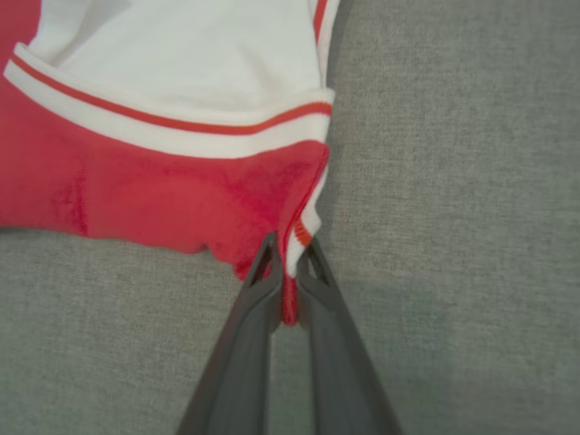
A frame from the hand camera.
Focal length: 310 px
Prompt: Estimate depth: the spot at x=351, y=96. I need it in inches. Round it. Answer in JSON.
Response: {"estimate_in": 5}

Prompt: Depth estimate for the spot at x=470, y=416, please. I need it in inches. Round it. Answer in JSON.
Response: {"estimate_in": 4}

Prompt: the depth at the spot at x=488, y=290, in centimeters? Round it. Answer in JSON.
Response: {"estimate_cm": 11}

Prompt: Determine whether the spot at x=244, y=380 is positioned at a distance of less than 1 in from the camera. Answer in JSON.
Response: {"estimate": false}

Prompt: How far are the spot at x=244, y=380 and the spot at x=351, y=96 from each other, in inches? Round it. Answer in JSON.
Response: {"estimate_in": 4}

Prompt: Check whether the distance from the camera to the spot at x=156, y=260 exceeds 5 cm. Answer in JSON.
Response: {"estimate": true}

